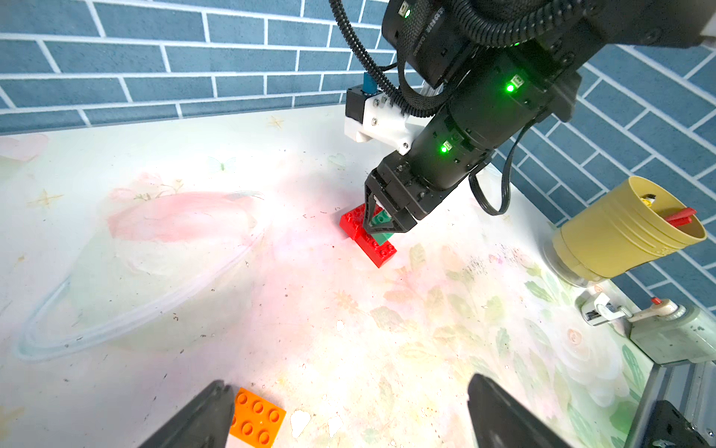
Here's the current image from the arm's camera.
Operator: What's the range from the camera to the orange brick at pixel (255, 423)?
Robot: About 0.22 m
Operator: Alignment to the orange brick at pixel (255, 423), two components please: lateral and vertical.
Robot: 0.08 m to the left, 0.14 m down
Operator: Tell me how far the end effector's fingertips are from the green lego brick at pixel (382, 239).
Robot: About 0.24 m
